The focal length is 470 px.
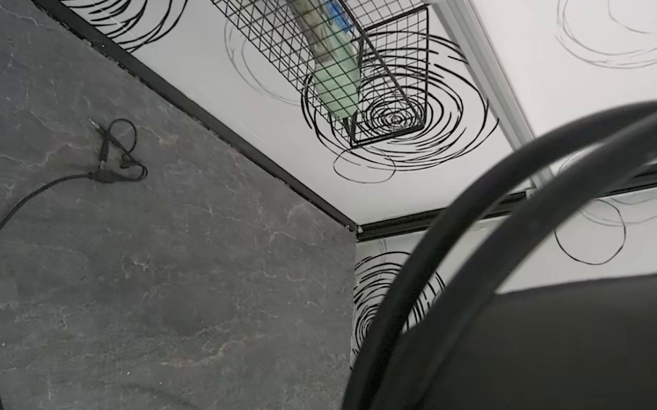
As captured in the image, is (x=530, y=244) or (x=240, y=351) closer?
(x=530, y=244)

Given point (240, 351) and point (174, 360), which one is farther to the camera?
point (240, 351)

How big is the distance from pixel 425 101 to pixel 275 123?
0.823 feet

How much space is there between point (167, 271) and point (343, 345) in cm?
42.8

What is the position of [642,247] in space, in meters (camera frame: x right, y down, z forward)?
(0.536, 0.067, 0.776)

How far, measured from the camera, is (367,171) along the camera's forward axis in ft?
2.962

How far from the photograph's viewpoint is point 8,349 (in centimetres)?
47.4

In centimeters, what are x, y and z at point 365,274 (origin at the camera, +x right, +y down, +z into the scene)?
(8.8, 14.9, 108.0)

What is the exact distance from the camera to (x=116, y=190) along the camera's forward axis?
0.597 metres

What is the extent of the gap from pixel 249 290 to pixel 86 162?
29.8cm

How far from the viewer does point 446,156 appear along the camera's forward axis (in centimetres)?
83.8

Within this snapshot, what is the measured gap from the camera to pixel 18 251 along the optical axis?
49.7 cm

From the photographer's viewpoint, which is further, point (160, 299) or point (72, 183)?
point (160, 299)

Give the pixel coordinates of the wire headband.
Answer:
(559, 178)

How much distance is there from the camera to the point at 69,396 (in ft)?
1.675

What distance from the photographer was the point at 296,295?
84.3 centimetres

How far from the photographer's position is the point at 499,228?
72 mm

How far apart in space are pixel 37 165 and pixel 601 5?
0.657 m
